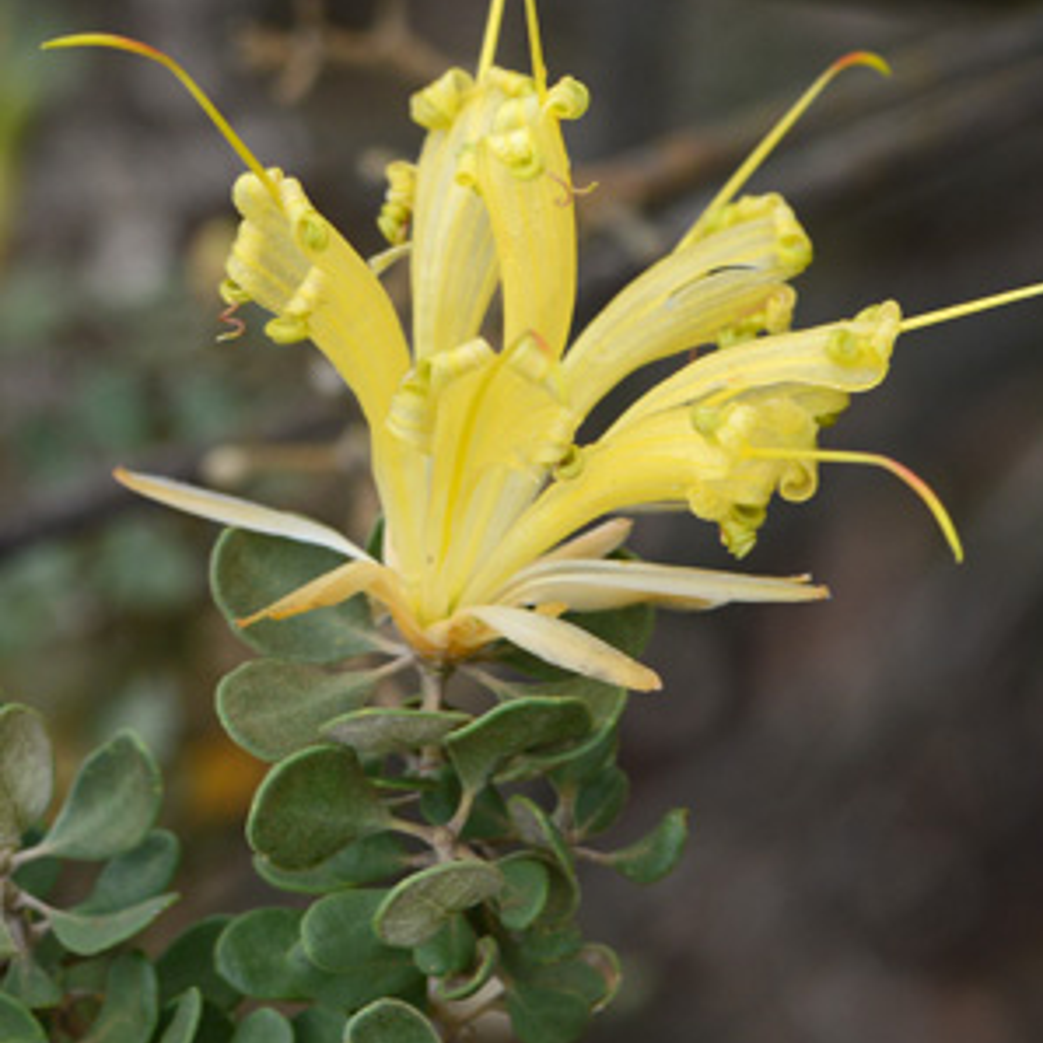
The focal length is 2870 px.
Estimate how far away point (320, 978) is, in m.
0.195
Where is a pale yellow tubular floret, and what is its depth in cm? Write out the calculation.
Location: (334, 330)
Edges: (253, 176), (418, 558)
Size in the image = √((418 - 253)² + (558 - 176)²) = 416 px
Real size ≈ 2.9 cm
Depth = focal length · real size / size in the image = 2870 · 2.9 / 416 = 20.0 cm
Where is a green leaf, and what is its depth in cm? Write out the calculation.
Location: (288, 705)
Edges: (218, 715), (372, 687)
Size in the image = √((372 - 218)² + (715 - 687)²) = 157 px
Real size ≈ 1.1 cm
Depth = focal length · real size / size in the image = 2870 · 1.1 / 157 = 20.1 cm
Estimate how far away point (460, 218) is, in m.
0.202
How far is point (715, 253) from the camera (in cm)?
20.2
